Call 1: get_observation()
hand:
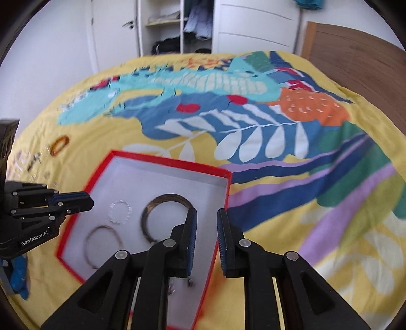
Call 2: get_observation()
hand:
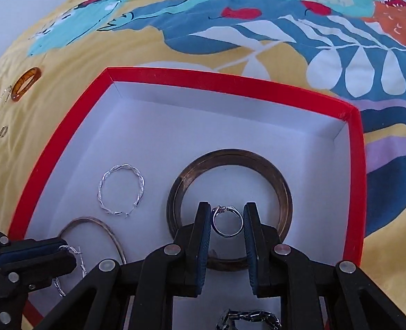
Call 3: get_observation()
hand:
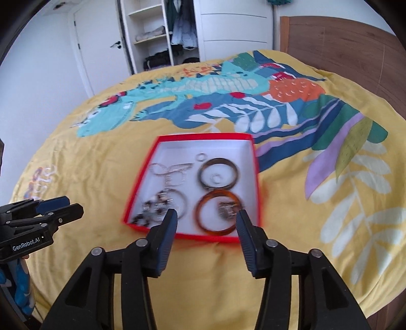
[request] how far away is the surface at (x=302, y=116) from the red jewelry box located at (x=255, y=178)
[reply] Around 0.268 m
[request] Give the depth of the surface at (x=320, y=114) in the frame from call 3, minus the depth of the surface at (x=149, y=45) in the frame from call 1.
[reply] -0.789 m
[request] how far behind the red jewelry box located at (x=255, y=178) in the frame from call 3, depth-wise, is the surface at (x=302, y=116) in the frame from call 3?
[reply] Around 0.106 m
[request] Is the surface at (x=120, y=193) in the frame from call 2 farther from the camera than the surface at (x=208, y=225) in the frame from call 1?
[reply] No
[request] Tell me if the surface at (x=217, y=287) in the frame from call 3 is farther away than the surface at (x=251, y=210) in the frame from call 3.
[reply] No
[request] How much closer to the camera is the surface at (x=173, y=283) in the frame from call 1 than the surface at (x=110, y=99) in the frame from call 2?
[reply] 0.033 m
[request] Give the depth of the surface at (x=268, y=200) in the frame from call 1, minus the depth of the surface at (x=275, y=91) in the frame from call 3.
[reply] -0.281 m
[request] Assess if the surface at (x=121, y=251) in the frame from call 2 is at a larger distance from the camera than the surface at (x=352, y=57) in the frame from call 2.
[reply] No
